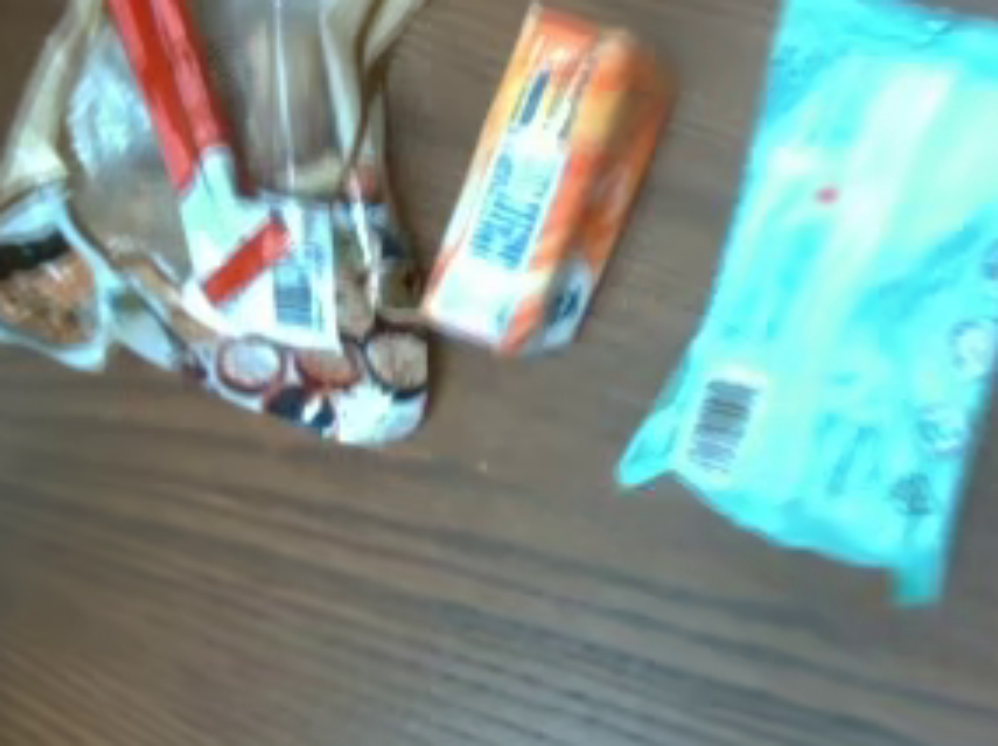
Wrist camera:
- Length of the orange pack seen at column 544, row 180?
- 7.3 cm
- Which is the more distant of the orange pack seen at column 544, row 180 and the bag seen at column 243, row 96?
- the bag
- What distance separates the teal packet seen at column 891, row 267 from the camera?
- 24.7 cm
